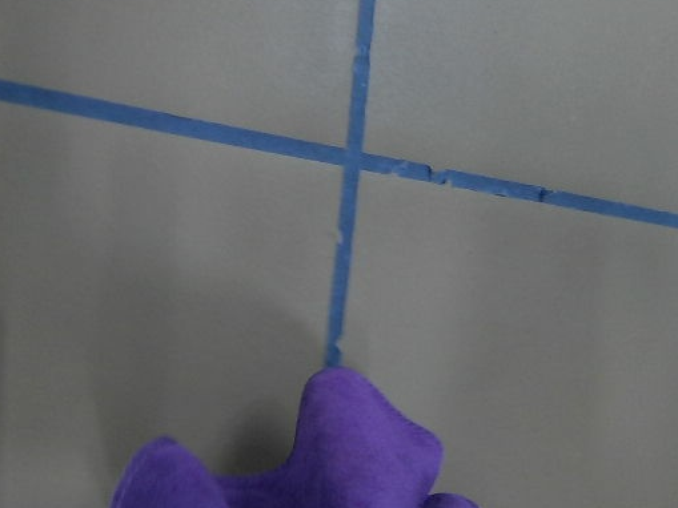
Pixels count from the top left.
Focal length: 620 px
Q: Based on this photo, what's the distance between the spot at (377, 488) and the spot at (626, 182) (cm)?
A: 28.8
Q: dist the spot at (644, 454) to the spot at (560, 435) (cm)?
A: 7.1
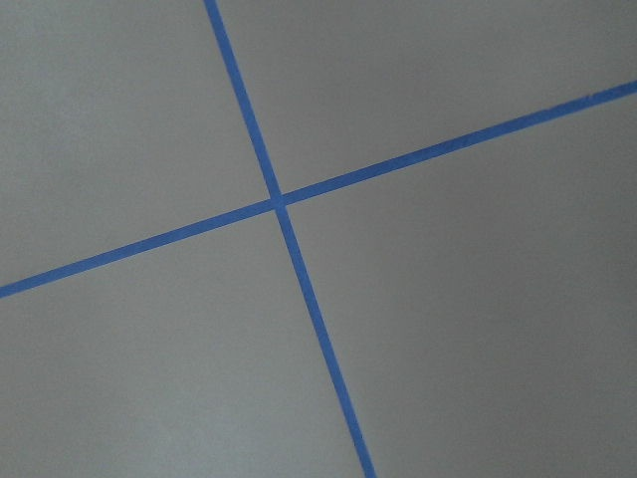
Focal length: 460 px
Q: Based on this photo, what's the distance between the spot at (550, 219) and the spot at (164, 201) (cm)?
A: 32.9
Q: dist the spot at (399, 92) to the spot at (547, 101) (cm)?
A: 11.9
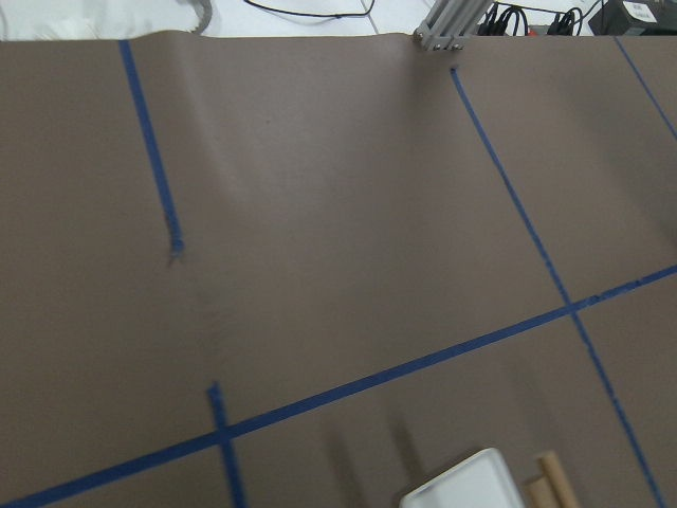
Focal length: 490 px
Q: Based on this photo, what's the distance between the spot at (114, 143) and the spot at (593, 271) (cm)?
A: 55.1
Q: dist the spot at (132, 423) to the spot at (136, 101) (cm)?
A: 29.8
